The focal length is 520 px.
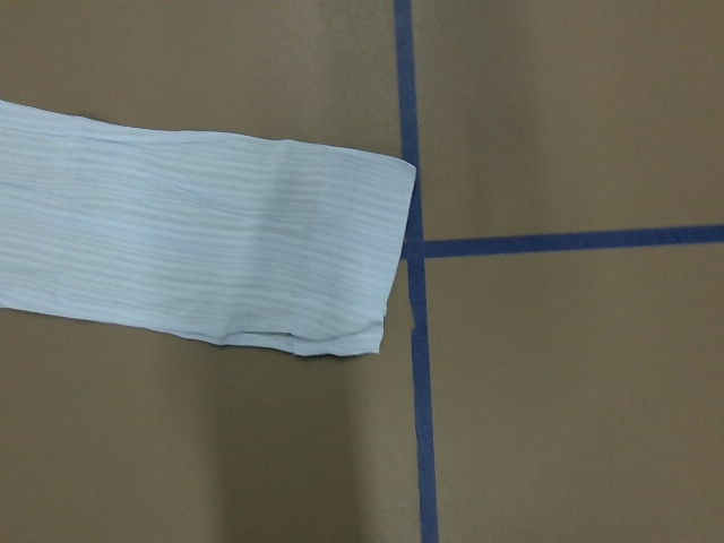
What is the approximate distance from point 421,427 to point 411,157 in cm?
15.6

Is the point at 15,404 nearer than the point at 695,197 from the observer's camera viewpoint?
No

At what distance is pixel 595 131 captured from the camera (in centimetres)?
29.6

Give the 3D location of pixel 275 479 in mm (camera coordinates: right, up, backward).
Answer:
(-52, -123, -308)

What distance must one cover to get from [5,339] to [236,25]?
23.7 cm

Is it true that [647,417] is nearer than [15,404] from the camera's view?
Yes

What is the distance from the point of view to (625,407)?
296mm

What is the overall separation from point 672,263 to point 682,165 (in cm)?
5.5

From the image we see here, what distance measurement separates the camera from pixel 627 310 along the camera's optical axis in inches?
11.64

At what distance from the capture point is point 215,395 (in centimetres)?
31.1

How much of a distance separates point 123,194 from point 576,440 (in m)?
0.301

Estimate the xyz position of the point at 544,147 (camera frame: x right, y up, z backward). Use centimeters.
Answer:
(10.3, 7.0, -29.8)

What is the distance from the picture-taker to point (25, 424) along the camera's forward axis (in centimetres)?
31.8

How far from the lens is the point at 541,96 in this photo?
298mm

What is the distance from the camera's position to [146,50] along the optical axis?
12.32 inches

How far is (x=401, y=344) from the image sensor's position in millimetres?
304

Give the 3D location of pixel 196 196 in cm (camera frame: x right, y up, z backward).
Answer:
(-9.9, 4.4, -31.1)

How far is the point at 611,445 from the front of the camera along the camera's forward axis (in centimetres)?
29.6

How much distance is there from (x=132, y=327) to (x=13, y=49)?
0.612ft

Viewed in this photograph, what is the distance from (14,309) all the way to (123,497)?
0.435ft
